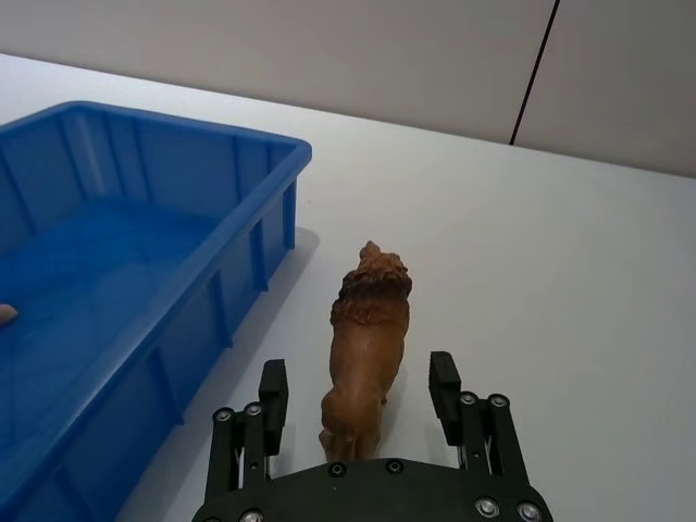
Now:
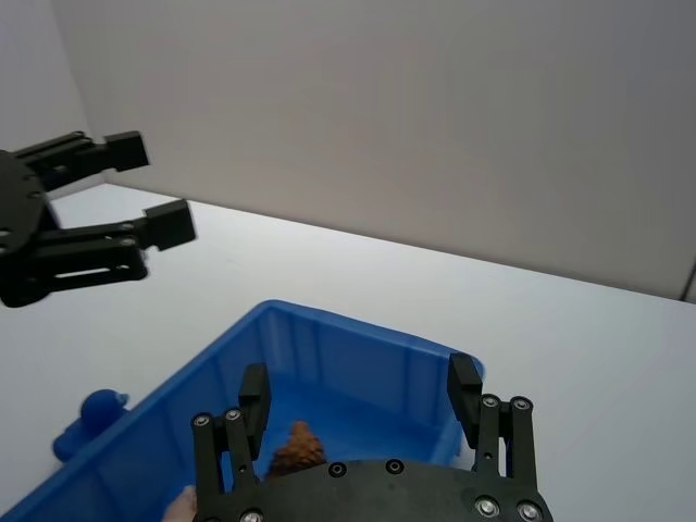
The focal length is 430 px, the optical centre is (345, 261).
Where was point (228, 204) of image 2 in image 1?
[50, 59]
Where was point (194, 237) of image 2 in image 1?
out of view
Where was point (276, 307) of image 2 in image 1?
[86, 107]
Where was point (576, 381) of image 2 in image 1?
[413, 197]
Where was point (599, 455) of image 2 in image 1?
[425, 244]
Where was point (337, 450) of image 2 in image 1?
[165, 253]
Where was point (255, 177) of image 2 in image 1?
[78, 21]
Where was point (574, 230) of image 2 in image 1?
[421, 75]
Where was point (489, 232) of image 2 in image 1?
[343, 81]
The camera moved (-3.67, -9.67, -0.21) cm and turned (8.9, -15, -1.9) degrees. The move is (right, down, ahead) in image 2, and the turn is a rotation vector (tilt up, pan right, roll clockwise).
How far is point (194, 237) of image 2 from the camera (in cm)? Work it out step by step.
Match in image 1: out of view, so can't triangulate
Depth by eye ≈ 18.8 cm
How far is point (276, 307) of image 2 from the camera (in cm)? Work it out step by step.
Match in image 1: (86, 107)
Lens distortion: small
Corrected for the turn = (86, 107) rotated by (-8.9, 15, 1.9) degrees = (231, 186)
Shift in y = 186 − 307 = -121 px
Pixels from centre = 186 − 261 = -75 px
Depth = (focal length × move down − pixels from centre × move ahead) / shift = (430 × (-9.67) − (-75) × (-0.21)) / (-121) = (-4158.1 − 15.75) / (-121) = -4173.85 / (-121) = 34.5 cm
